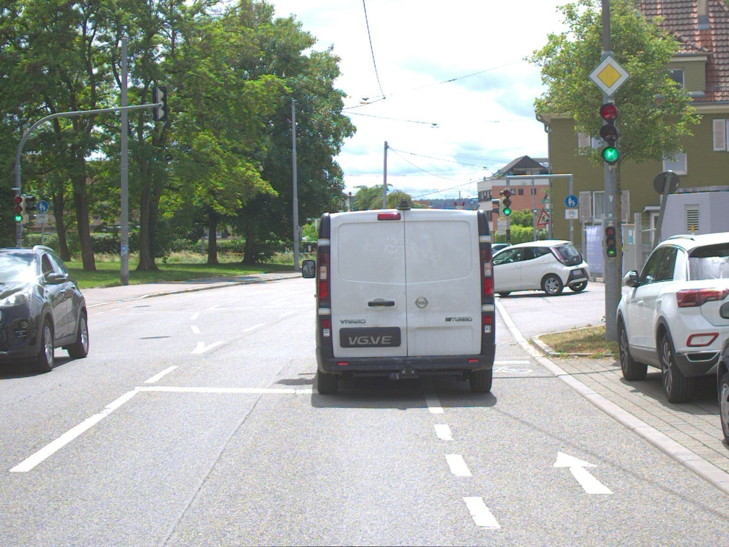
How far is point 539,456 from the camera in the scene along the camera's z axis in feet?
38.3

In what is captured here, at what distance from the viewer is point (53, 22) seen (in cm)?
7288

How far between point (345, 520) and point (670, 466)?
3230 mm

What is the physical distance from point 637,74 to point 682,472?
36.0ft

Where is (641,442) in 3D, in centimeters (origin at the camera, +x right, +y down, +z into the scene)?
(218, 132, 1231)

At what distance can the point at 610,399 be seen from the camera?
15.5m

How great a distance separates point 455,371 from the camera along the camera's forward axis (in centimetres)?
1543

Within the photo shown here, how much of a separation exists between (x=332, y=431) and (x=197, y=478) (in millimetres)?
2856

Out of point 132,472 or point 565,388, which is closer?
point 132,472

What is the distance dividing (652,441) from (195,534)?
532 centimetres

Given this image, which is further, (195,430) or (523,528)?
(195,430)

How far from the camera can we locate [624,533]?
27.8ft

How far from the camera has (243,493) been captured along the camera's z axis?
9733 mm

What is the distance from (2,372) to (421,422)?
26.6ft

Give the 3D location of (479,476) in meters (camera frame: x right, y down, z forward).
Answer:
(0.78, 1.36, 10.59)

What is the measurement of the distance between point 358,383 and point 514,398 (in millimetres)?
1602

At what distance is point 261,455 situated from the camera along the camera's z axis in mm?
11558

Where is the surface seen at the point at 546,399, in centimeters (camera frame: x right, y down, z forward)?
(185, 127, 1597)

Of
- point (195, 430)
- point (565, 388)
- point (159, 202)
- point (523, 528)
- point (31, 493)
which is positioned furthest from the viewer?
point (159, 202)

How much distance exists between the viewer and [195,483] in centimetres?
1003

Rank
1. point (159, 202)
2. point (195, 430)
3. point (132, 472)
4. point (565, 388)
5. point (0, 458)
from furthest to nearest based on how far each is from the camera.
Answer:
point (159, 202) → point (565, 388) → point (195, 430) → point (0, 458) → point (132, 472)

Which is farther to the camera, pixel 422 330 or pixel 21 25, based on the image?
pixel 21 25

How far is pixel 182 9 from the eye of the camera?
73340mm
